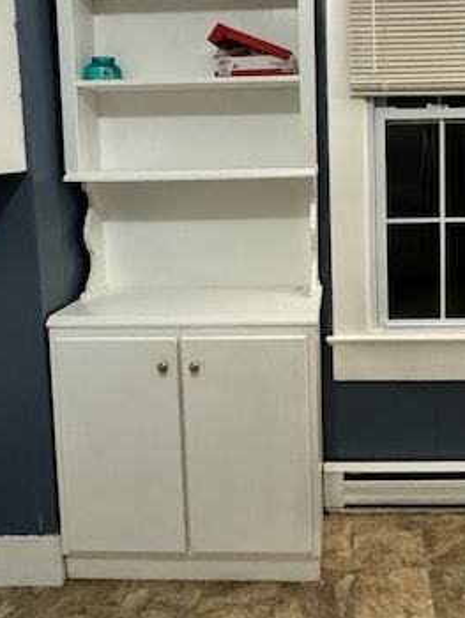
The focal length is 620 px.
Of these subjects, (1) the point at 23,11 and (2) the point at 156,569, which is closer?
(1) the point at 23,11

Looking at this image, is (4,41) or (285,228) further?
(285,228)

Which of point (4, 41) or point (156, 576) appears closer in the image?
point (4, 41)

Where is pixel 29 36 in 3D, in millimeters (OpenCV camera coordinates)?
(-637, -875, 1932)

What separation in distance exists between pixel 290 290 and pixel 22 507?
1.12 m

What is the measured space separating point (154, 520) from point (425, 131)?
1629 millimetres

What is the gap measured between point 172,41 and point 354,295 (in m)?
1.17

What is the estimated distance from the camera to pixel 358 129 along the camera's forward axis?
216cm

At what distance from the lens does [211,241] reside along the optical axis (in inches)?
93.6

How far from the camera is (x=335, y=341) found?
2.37 meters

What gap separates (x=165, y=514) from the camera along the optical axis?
7.22 ft

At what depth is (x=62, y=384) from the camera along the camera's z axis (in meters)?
2.15

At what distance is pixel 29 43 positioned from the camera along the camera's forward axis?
194cm

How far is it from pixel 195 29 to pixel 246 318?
108cm

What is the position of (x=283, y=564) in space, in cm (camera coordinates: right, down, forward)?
(19, 79, 220)

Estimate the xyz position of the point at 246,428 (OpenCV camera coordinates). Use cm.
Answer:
(6, 35, 208)

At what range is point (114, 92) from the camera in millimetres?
2249

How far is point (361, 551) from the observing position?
2.31 m

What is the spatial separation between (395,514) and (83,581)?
3.62 ft

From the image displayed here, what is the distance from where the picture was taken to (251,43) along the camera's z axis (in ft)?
6.52

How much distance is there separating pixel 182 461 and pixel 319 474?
44 centimetres
